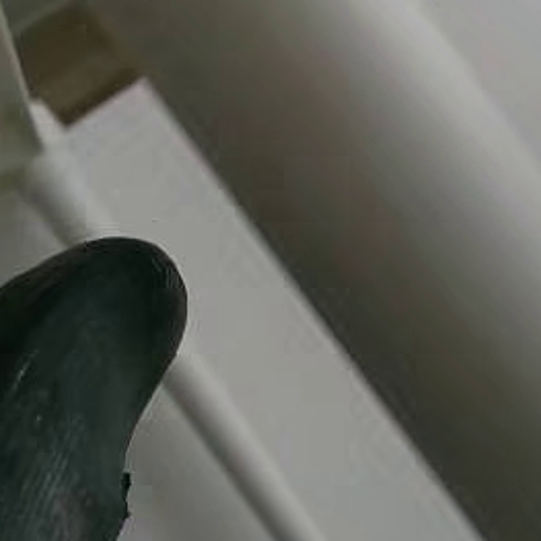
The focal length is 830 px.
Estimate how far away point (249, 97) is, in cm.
7.9
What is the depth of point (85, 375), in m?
0.07
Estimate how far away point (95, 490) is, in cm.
7.3
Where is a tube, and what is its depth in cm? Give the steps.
Position in the image: (311, 169)
Opposite edges: (275, 252), (488, 101)
Span in the image = sqrt((488 - 275)^2 + (252 - 101)^2) = 261 px
True span ≈ 2.7 cm
Depth = focal length * true span / span in the image = 830 * 2.7 / 261 = 8.6 cm
